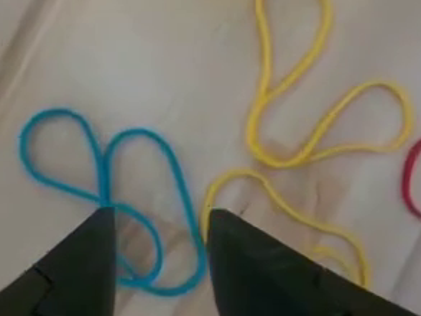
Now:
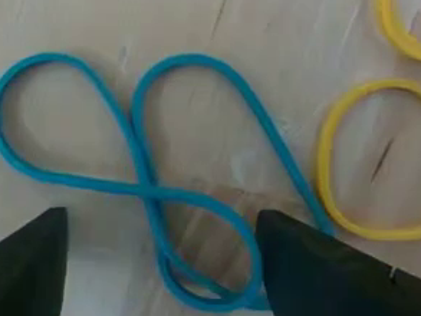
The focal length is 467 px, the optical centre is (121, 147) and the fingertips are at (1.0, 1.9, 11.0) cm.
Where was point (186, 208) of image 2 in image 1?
[126, 217]
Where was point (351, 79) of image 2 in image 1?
[228, 167]
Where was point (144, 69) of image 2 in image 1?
[117, 134]
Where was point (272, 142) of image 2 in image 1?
[181, 192]
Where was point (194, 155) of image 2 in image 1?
[135, 188]
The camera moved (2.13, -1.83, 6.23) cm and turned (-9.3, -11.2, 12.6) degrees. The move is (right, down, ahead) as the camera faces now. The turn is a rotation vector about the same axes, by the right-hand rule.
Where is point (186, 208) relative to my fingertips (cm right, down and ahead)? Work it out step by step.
In image 1: (126, 217)
Lens distortion: small
Corrected for the turn = (126, 217) rotated by (9.3, 11.2, -12.6) degrees = (225, 129)
Shift in y = 129 - 208 = -79 px
Pixels from centre = 129 - 147 = -18 px
Depth = (focal length * move down - pixels from centre * move ahead) / shift = (467 * (-1.83) - (-18) * 6.23) / (-79) = (-854.61 - (-112.14)) / (-79) = -742.47 / (-79) = 9.4 cm
Right of the camera = (x - centre x) * depth / focal length = (186 - 121) * 9.4 / 467 = 1.3 cm
Down from the camera = (y - centre y) * depth / focal length = (208 - 147) * 9.4 / 467 = 1.2 cm
From the fingertips = (right, down, depth) - fingertips = (1.3, 1.2, 9.4) - (1.0, 1.9, 11.0) = (0.3, -0.7, -1.6) cm
If I closed now, would that point be between the fingertips? maybe
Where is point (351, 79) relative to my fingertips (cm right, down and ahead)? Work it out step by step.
In image 1: (228, 167)
Lens distortion: small
Corrected for the turn = (228, 167) rotated by (9.3, 11.2, -12.6) degrees = (324, 54)
Shift in x = 324 - 351 = -27 px
Pixels from centre = 324 - 121 = 203 px
Depth = (focal length * move right - pixels from centre * move ahead) / shift = (467 * 2.13 - 203 * 6.23) / (-27) = (994.71 - 1264.69) / (-27) = -269.98 / (-27) = 10.0 cm
Right of the camera = (x - centre x) * depth / focal length = (351 - 121) * 10.0 / 467 = 4.9 cm
Down from the camera = (y - centre y) * depth / focal length = (79 - 147) * 10.0 / 467 = -1.5 cm
From the fingertips = (right, down, depth) - fingertips = (4.9, -1.5, 10.0) - (1.0, 1.9, 11.0) = (3.9, -3.4, -1.0) cm
If I closed now, would that point be between the fingertips? no
